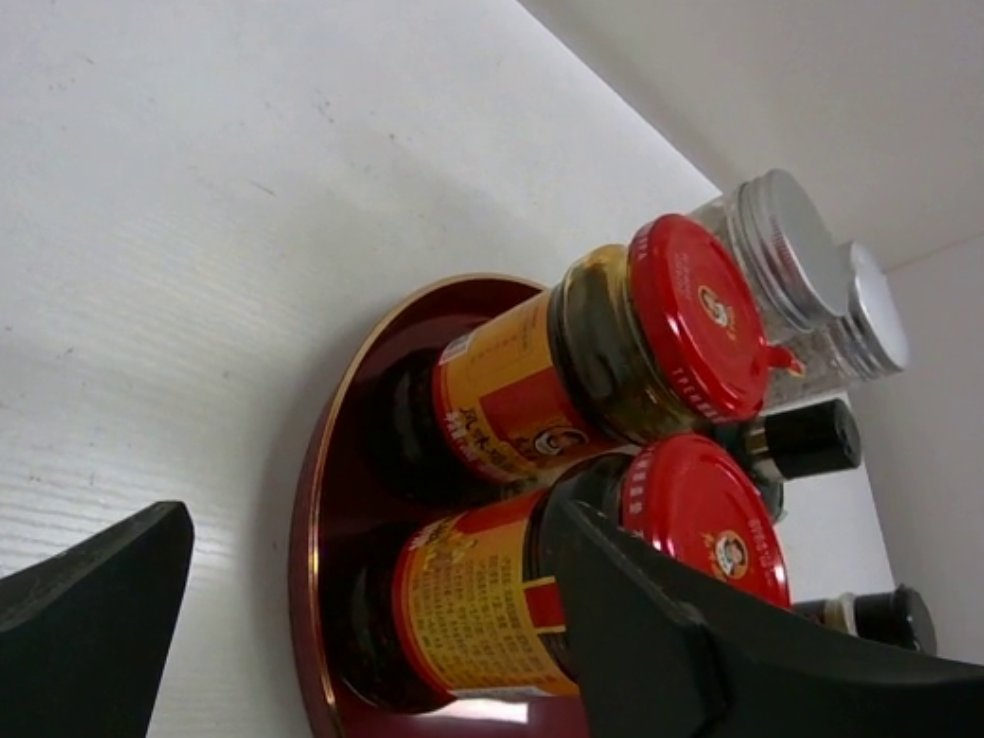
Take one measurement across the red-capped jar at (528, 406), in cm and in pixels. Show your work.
Physical size ~ 13.6 cm
Edges: (393, 474), (750, 295)
Size in the image = sqrt((750 - 393)**2 + (474 - 295)**2) = 399 px
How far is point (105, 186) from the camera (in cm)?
25.5
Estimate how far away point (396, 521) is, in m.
0.28
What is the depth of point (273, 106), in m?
0.32
